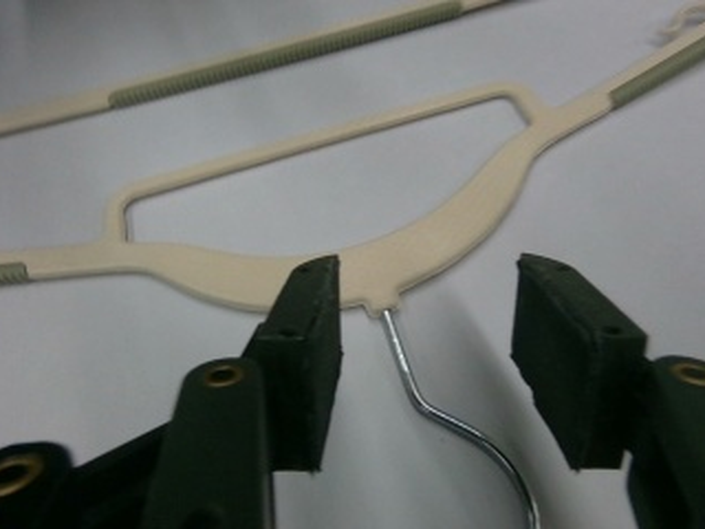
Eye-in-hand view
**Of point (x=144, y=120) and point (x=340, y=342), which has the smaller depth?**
point (x=340, y=342)

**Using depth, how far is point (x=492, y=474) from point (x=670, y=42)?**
17.1 centimetres

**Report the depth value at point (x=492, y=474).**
10.8 centimetres

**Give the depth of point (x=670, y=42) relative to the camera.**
17.1 centimetres

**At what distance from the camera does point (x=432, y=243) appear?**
14.1 centimetres

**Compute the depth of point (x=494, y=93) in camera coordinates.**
17.2 centimetres

